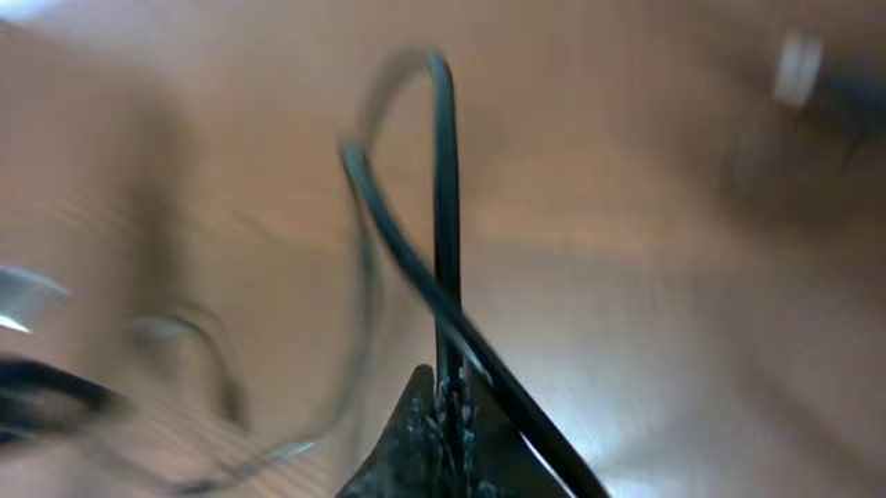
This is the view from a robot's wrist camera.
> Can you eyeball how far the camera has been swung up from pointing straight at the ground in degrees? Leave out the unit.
30
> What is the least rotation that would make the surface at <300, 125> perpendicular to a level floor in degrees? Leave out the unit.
90
